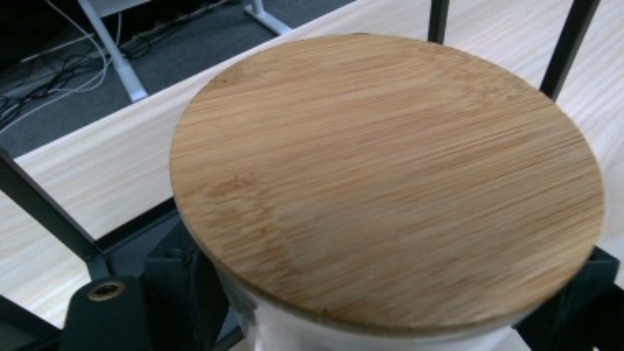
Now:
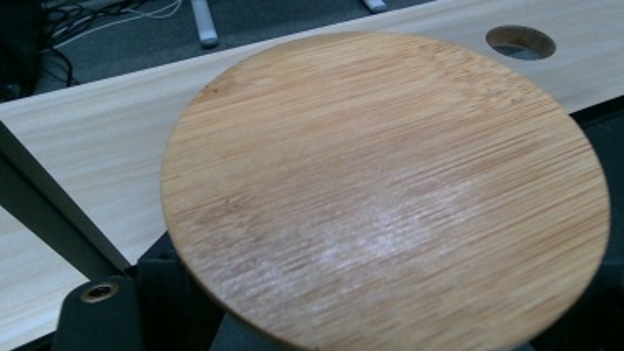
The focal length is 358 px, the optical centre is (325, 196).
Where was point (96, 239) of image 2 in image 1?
[70, 220]
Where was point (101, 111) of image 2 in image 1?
[53, 164]
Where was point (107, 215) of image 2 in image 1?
hidden
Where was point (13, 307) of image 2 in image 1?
[22, 297]
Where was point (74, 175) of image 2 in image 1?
hidden
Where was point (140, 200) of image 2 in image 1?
[97, 213]
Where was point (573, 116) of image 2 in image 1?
hidden
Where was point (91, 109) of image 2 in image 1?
[45, 165]
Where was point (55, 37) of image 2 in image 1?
out of view
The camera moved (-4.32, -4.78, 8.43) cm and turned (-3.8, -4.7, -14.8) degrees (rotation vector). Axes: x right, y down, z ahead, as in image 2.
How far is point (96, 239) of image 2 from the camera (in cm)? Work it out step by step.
In image 1: (70, 220)
Lens distortion: small
Corrected for the turn = (70, 220) rotated by (3.8, 4.7, 14.8) degrees = (116, 137)
Disparity in y = 137 − 239 = -102 px
Pixels from centre = 137 − 196 = -59 px
Depth = (focal length × move down − pixels from centre × move ahead) ÷ disparity = (358 × (-4.78) − (-59) × 8.43) ÷ (-102) = (-1711.24 − (-497.37)) ÷ (-102) = -1213.87 ÷ (-102) = 11.9 cm
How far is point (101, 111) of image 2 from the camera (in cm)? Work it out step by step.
In image 1: (53, 164)
Lens distortion: small
Corrected for the turn = (53, 164) rotated by (3.8, 4.7, 14.8) degrees = (112, 80)
Disparity in y = 80 − 111 = -31 px
Pixels from centre = 80 − 196 = -116 px
Depth = (focal length × move down − pixels from centre × move ahead) ÷ disparity = (358 × (-4.78) − (-116) × 8.43) ÷ (-31) = (-1711.24 − (-977.88)) ÷ (-31) = -733.36 ÷ (-31) = 23.7 cm
